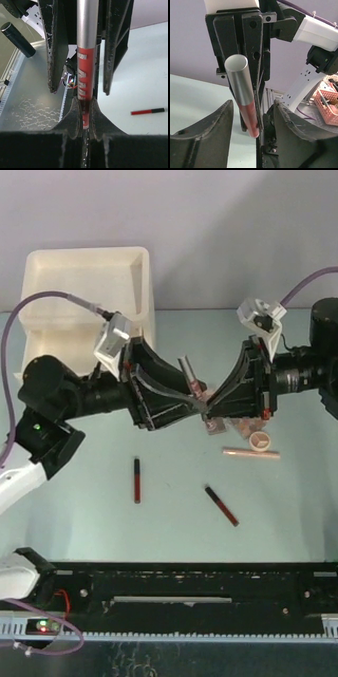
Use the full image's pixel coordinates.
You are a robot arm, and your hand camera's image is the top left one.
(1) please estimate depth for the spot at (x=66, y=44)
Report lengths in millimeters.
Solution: 140 millimeters
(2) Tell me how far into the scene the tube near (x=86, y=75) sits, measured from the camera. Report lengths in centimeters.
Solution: 11.5 centimeters
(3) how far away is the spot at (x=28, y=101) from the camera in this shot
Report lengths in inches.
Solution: 28.0 inches
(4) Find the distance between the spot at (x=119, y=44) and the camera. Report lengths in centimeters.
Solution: 15.8 centimeters
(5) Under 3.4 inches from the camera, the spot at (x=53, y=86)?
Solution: no
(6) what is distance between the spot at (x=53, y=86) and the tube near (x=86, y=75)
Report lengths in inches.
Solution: 1.1 inches
